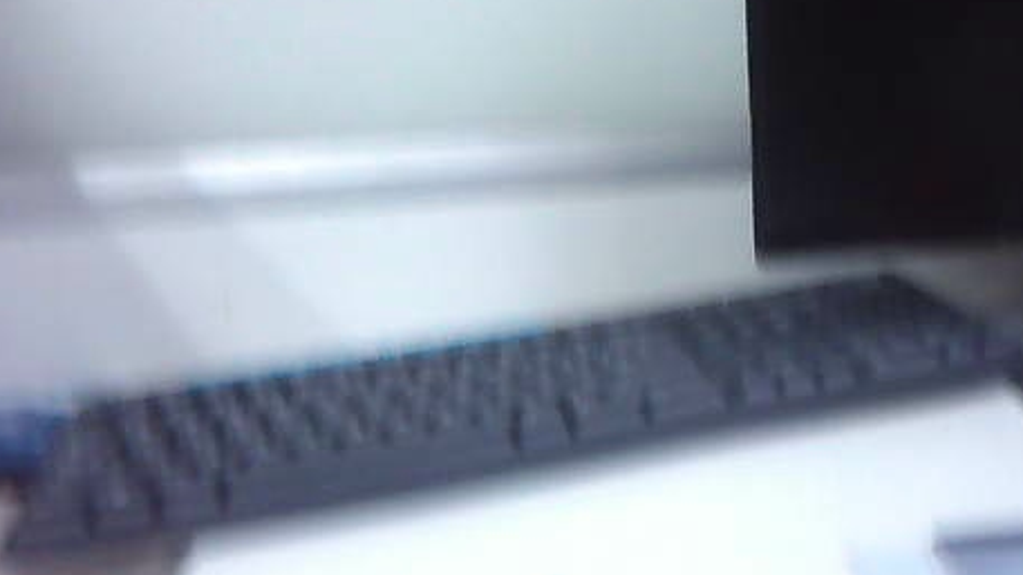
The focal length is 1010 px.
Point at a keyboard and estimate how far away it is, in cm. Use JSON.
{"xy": [162, 464], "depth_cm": 42.9}
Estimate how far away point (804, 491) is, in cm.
42.1
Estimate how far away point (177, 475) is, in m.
0.420
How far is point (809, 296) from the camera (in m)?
0.571
